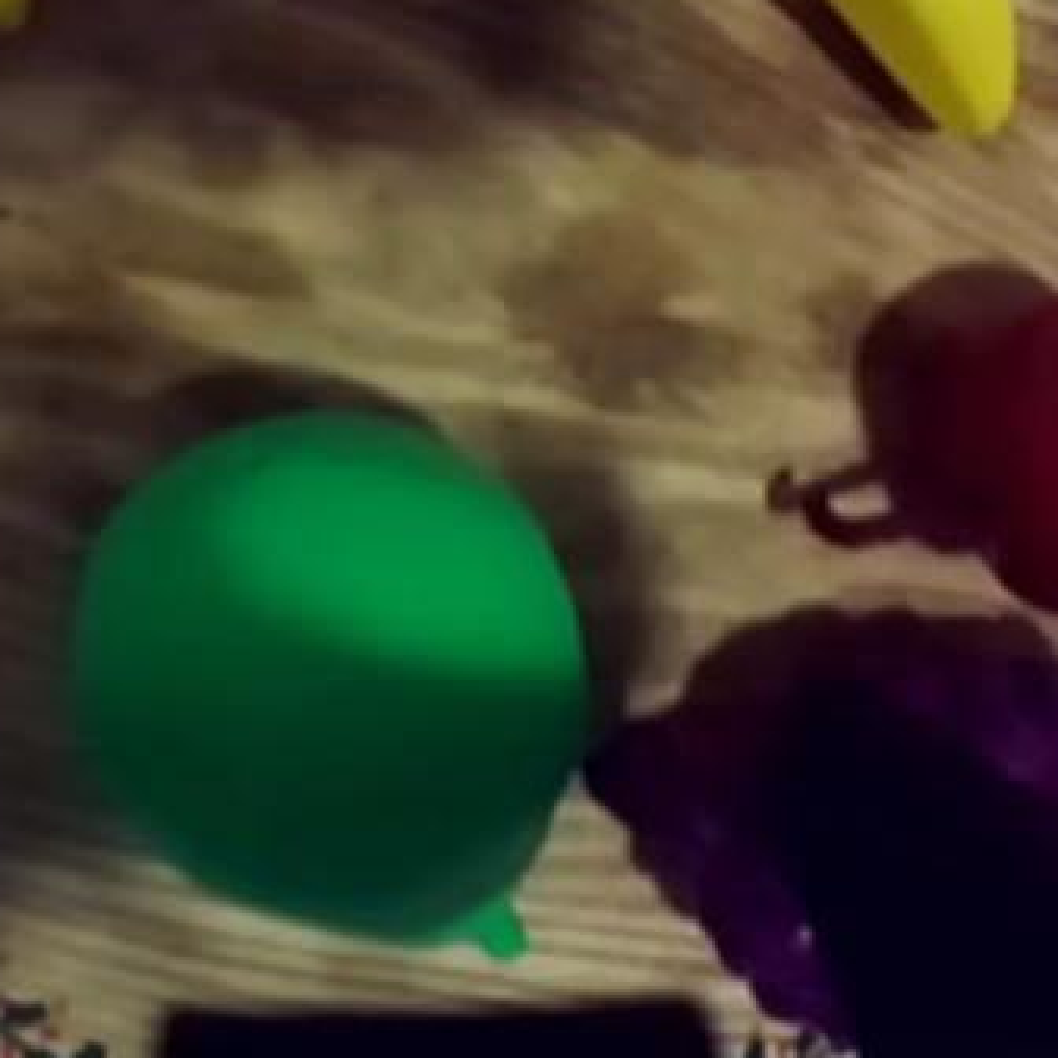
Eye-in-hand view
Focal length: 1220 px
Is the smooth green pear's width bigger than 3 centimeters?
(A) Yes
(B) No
(A)
